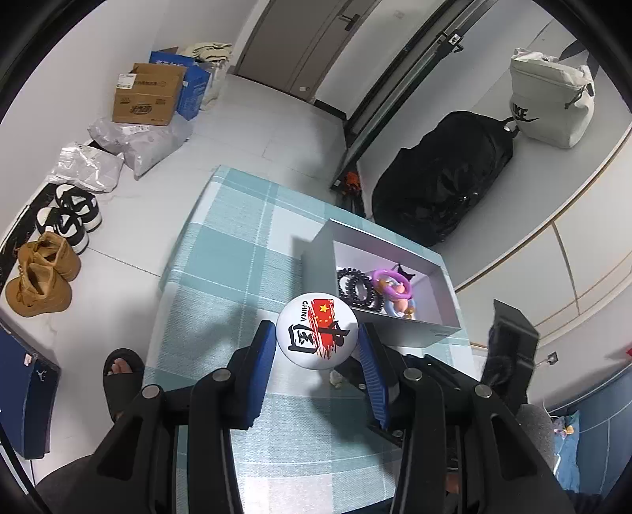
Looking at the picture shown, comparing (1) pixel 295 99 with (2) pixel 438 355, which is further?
(1) pixel 295 99

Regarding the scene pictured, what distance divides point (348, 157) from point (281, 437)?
124.0 centimetres

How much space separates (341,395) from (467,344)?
0.268 m

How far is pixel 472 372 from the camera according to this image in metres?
0.309

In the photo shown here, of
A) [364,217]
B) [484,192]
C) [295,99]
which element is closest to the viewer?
[484,192]

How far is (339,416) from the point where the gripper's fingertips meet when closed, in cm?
11.1

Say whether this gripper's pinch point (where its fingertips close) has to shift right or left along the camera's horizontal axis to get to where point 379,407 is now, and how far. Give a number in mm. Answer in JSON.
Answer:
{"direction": "right", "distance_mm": 22}

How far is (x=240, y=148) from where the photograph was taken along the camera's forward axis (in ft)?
3.439

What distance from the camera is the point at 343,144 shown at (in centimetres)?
169.1

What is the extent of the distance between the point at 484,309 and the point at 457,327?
535 millimetres

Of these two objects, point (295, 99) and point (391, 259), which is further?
point (295, 99)

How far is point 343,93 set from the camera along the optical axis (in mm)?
1886

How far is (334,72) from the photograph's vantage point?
1.707 m

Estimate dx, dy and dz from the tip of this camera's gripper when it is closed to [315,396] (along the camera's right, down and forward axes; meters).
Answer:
(0.000, 0.073, 0.057)

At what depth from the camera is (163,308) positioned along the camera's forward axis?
0.535 ft

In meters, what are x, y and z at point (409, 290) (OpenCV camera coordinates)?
(0.111, 0.024, 0.272)

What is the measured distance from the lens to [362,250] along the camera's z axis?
0.267m

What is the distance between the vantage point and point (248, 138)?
1125mm

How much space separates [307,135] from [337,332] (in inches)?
65.31

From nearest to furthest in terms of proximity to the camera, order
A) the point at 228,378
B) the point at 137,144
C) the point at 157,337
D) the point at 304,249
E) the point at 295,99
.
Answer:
the point at 228,378, the point at 157,337, the point at 304,249, the point at 137,144, the point at 295,99

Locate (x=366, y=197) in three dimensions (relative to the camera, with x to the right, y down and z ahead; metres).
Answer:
(0.250, -0.349, 1.133)

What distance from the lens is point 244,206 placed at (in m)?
0.268

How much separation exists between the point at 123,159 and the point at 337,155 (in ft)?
4.209

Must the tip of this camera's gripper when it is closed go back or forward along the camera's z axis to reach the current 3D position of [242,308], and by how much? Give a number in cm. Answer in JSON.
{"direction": "forward", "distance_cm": 7.1}

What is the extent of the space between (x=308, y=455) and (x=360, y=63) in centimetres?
253.3

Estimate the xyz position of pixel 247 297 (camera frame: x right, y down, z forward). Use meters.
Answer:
(-0.061, 0.024, 0.210)

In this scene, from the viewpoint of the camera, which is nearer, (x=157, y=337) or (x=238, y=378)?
(x=238, y=378)
